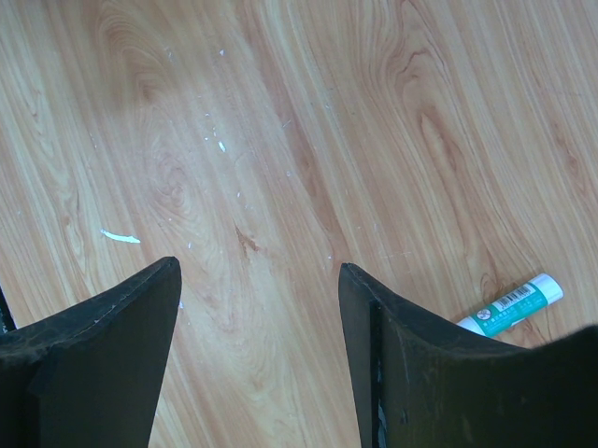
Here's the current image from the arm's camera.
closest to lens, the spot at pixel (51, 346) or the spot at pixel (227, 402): spot at pixel (51, 346)
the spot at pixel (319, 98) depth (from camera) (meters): 0.30
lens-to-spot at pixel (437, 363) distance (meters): 0.06
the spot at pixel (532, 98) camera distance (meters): 0.29
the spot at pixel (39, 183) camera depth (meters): 0.30
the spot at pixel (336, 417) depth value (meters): 0.31
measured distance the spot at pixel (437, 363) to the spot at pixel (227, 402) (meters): 0.29
